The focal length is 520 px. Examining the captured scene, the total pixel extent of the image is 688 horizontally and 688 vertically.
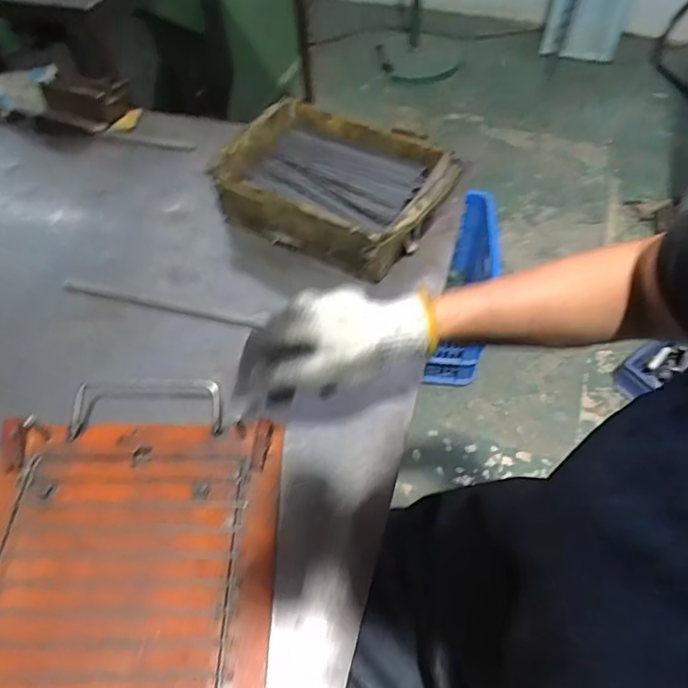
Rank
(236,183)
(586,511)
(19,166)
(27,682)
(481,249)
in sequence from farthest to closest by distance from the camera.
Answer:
(481,249) > (19,166) > (236,183) > (27,682) > (586,511)

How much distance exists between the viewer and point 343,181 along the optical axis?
62.8 cm

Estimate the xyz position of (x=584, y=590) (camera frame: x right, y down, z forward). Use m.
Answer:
(0.117, 0.120, 0.253)

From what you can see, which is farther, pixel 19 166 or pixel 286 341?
pixel 19 166

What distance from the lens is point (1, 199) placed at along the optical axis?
27.17 inches

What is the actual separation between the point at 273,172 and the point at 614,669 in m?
0.586

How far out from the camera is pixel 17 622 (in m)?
0.379

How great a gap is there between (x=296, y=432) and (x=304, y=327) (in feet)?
0.464

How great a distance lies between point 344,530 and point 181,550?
0.130 metres

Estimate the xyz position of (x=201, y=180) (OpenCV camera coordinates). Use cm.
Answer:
(-18.3, -21.0, 66.5)

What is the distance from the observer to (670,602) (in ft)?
0.697

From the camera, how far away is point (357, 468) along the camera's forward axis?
46.5cm

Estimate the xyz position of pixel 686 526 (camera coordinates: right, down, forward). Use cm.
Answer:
(14.5, 7.7, 22.0)

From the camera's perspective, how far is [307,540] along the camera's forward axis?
1.374 feet

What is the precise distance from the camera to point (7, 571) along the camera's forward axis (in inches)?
15.73

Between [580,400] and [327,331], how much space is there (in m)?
1.074

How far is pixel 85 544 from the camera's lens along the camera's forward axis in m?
0.411

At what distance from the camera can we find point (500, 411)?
4.132 ft

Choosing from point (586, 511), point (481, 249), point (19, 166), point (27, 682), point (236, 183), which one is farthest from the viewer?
point (481, 249)

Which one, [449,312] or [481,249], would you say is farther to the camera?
[481,249]

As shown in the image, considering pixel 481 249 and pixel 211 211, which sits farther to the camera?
pixel 481 249

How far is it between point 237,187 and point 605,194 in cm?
158.5

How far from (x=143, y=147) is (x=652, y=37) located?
2258 mm
